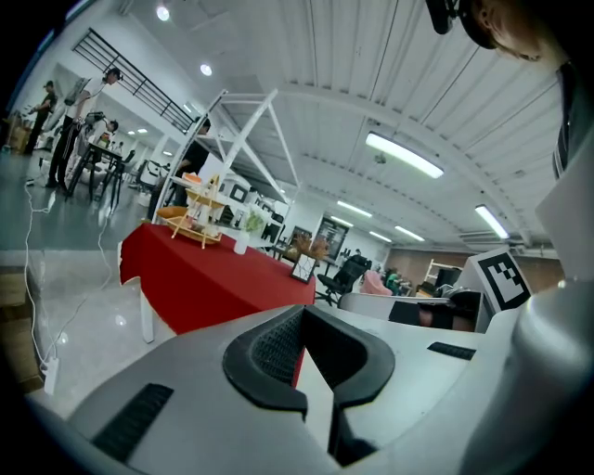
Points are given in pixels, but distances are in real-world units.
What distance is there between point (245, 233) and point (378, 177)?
323.0 cm

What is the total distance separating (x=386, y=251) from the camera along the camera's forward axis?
454.2cm

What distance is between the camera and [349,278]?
2.163 metres

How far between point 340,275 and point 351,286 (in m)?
0.330

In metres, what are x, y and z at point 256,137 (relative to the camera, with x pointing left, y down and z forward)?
(0.535, -1.203, 1.449)

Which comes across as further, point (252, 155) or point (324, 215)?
point (324, 215)

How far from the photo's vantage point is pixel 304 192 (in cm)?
460.0

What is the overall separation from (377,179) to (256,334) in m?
3.655

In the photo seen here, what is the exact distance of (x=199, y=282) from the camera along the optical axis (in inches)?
14.32

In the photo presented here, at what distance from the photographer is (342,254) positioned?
4575 millimetres

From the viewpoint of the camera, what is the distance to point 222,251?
2.033ft

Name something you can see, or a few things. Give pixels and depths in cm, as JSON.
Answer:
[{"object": "vase", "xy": [241, 243], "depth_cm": 71.4}]

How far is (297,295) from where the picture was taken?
52.7 cm

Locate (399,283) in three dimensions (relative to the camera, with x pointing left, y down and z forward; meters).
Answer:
(-3.704, 1.750, 4.506)

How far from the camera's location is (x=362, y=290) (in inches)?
114.96

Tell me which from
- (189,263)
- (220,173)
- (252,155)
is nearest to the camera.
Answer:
(189,263)

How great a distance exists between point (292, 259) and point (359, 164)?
2431 mm

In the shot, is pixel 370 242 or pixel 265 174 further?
pixel 370 242
